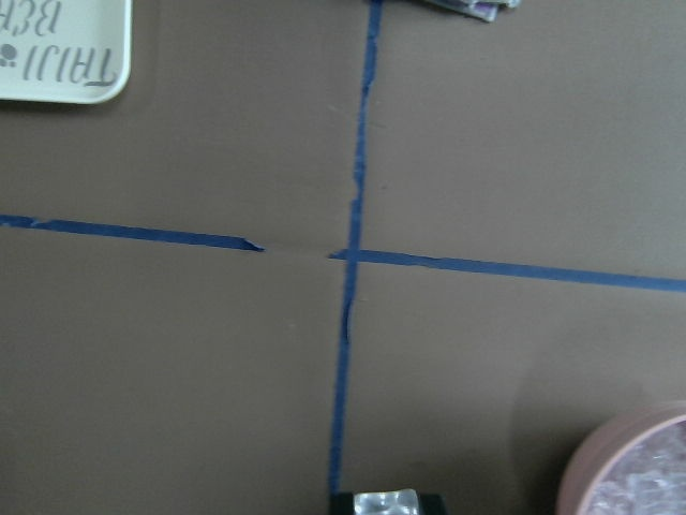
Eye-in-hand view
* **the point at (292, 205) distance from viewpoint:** 411 millimetres.
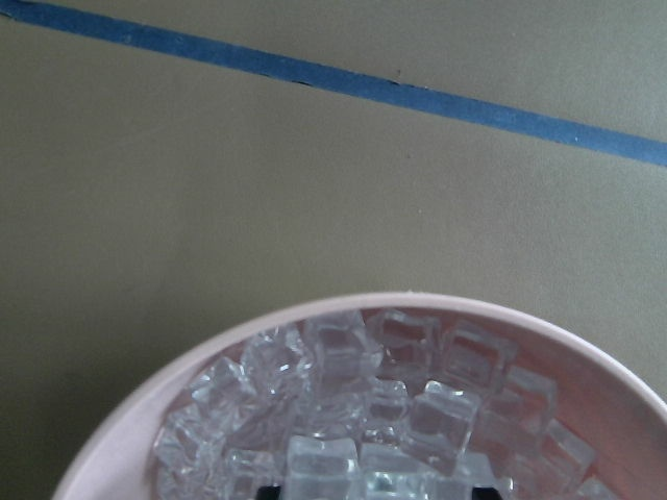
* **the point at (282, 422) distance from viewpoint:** 173 millimetres.
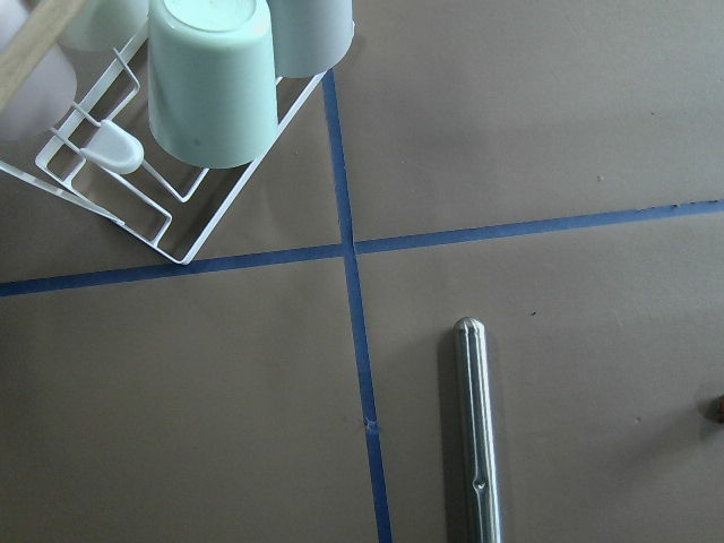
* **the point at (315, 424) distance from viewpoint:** 390 millimetres.
